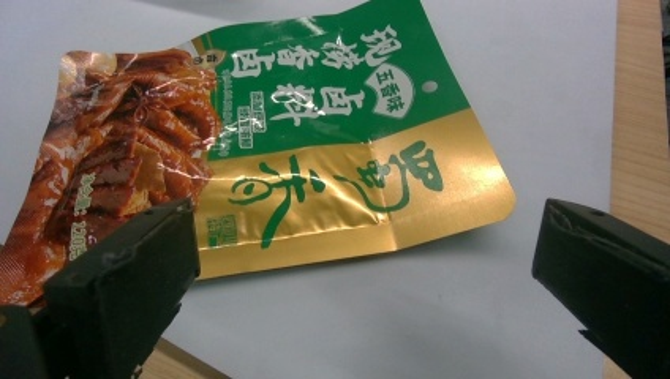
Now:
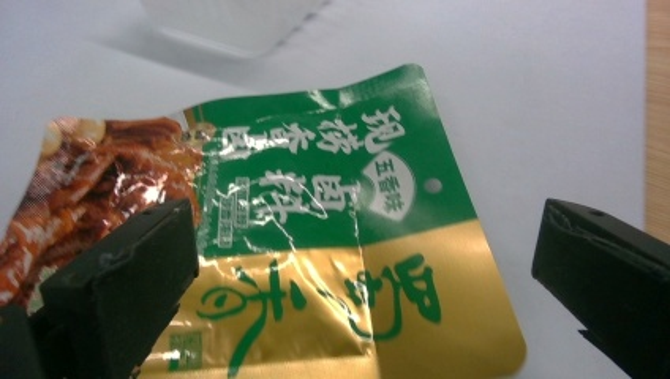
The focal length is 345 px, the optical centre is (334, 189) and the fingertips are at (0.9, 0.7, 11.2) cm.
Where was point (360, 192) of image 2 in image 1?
[364, 99]
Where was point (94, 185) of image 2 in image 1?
[116, 106]
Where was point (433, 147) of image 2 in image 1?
[428, 56]
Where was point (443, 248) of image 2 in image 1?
[441, 134]
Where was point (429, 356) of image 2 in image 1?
[434, 216]
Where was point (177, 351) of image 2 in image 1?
[215, 231]
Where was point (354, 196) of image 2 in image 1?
[359, 103]
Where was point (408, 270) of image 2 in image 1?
[412, 154]
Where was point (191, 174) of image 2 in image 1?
[208, 92]
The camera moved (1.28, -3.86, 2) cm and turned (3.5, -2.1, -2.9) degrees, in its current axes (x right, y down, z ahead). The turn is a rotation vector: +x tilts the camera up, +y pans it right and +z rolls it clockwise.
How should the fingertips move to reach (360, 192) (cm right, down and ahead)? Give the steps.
Same point in image 1: (364, 99)
Lens distortion: small
Without the rotation = (364, 99) rotated by (-3.5, 2.1, 2.9) degrees = (380, 123)
Parallax in y = 123 − 192 = -69 px
Pixels from centre = 123 − 189 = -66 px
Depth = (focal length × move down − pixels from centre × move ahead) / parallax = (345 × (-3.86) − (-66) × 2) / (-69) = (-1331.7 − (-132)) / (-69) = -1199.7 / (-69) = 17.4 cm
Right of the camera = (x − centre x) × depth / focal length = (360 − 334) × 17.4 / 345 = 1.3 cm
Down from the camera = (y − centre y) × depth / focal length = (192 − 189) × 17.4 / 345 = 0.2 cm
From the fingertips = (right, down, depth) − fingertips = (1.3, 0.2, 17.4) − (0.9, 0.7, 11.2) = (0.4, -0.5, 6.2) cm
If I closed now, would that point be between the fingertips? no
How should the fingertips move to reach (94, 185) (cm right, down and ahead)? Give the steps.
Same point in image 1: (116, 106)
Lens distortion: small
Without the rotation = (116, 106) rotated by (-3.5, 2.1, 2.9) degrees = (140, 119)
Parallax in y = 119 − 185 = -66 px
Pixels from centre = 119 − 189 = -70 px
Depth = (focal length × move down − pixels from centre × move ahead) / parallax = (345 × (-3.86) − (-70) × 2) / (-66) = (-1331.7 − (-140)) / (-66) = -1191.7 / (-66) = 18.1 cm
Right of the camera ≈ -12.8 cm
Down from the camera ≈ -0.2 cm
From the fingertips = (right, down, depth) − fingertips = (-12.8, -0.2, 18.1) − (0.9, 0.7, 11.2) = (-13.7, -0.9, 6.9) cm
If I closed now, would that point be between the fingertips? no
